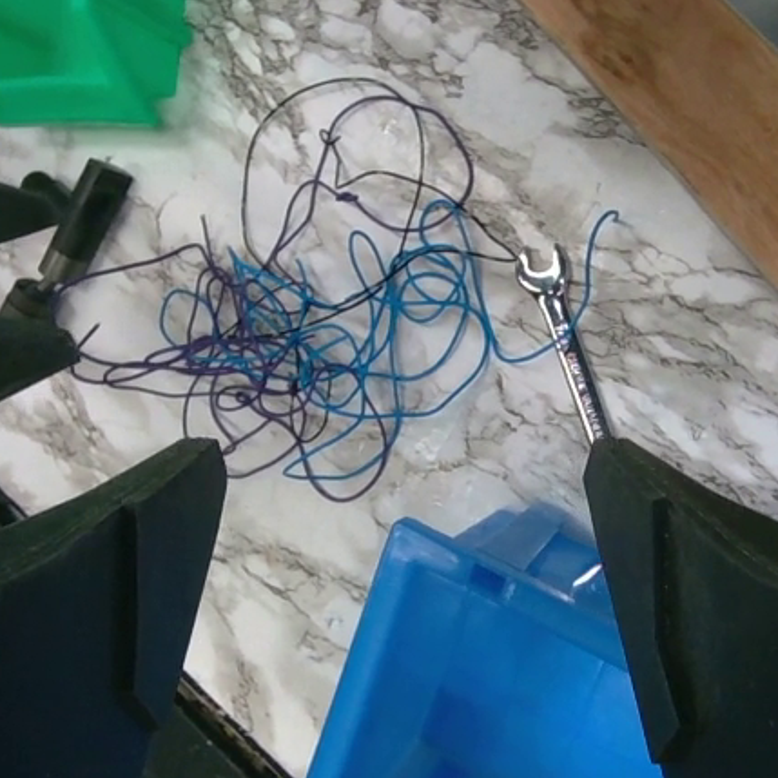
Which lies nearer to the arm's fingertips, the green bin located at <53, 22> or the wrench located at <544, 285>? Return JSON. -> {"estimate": "wrench"}
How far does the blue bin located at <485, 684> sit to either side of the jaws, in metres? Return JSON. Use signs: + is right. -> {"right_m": 0.034}
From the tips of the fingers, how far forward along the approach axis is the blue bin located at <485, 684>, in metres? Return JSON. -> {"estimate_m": 0.021}
